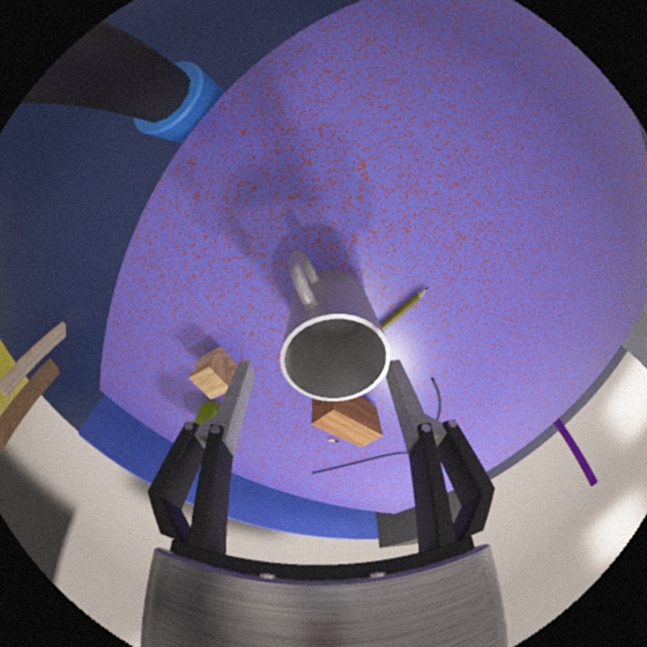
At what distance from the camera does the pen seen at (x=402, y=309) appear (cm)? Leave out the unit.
25.0

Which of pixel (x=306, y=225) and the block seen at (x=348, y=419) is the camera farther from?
block seen at (x=348, y=419)

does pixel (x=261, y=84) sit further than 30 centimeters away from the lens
no

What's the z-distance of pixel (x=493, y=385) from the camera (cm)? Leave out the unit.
33.7

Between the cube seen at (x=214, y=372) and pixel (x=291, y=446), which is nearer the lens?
cube seen at (x=214, y=372)

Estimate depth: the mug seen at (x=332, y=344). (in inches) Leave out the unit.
10.1

